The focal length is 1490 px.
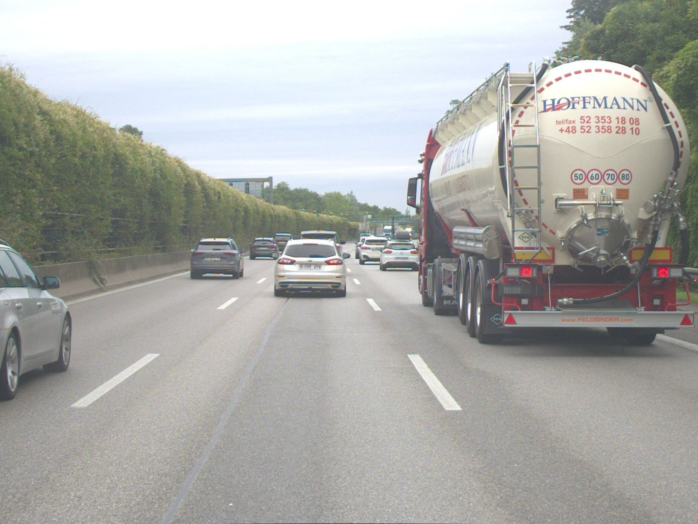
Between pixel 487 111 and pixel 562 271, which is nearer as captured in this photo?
pixel 562 271

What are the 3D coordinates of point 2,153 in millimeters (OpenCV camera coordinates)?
(-6709, -2093, 28898)

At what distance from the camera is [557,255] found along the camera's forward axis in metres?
18.2

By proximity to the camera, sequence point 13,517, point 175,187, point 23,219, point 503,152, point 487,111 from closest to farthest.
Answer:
point 13,517 → point 503,152 → point 487,111 → point 23,219 → point 175,187

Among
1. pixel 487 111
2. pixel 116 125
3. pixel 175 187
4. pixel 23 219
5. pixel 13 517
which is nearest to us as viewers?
pixel 13 517

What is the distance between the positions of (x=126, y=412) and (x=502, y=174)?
848 cm

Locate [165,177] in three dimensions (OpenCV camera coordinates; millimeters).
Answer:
(-7148, -3286, 58363)

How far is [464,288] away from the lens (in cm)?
2618

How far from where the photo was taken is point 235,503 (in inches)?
341

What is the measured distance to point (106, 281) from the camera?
39523 mm

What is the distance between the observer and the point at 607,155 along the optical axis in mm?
17612

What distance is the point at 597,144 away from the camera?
17622 mm

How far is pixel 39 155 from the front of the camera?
32.7 metres

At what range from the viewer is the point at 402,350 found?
1984cm

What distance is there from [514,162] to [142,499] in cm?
1068

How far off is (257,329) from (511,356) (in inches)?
249

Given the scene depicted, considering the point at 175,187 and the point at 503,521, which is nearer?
the point at 503,521

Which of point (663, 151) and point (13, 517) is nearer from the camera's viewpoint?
point (13, 517)

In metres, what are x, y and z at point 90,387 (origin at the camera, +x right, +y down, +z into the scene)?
(-2.59, 1.25, 15.01)

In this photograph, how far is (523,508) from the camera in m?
8.45

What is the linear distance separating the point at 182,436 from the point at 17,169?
20.5m

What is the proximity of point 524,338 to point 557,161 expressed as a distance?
2.76m

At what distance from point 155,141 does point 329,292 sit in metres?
20.3
